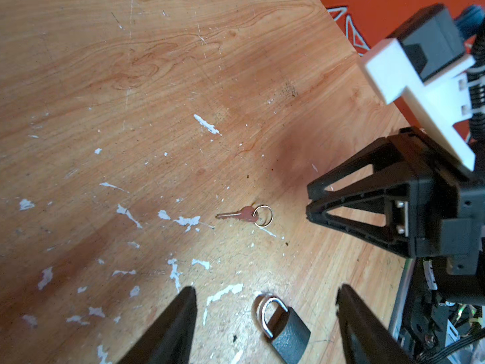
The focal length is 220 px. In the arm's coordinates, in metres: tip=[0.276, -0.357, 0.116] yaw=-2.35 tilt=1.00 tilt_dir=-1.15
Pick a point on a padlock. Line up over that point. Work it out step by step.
Padlock: pixel (287, 332)
Going straight down, the gripper lands at: (199, 290)
Offset right in the image ≈ 0.074 m
Offset up in the image ≈ -0.029 m
Image right, in the arm's axes = (cos(yaw), sin(yaw)) = (cos(-2.35), sin(-2.35)) = (-0.703, -0.711)
Image up, in the arm's axes = (-sin(yaw), cos(yaw)) = (0.711, -0.703)
Move = offset right × image right + offset up × image up = 0.074 × (-0.703, -0.711) + (-0.029) × (0.711, -0.703) = (-0.073, -0.032) m
New position = tip + move = (0.276, -0.357) + (-0.073, -0.032) = (0.203, -0.389) m
Distance to move = √((-0.073)² + (-0.032)²) = 0.080 m
Already lined up (within 0.02 m)? 0.080 ≥ 0.02, so no
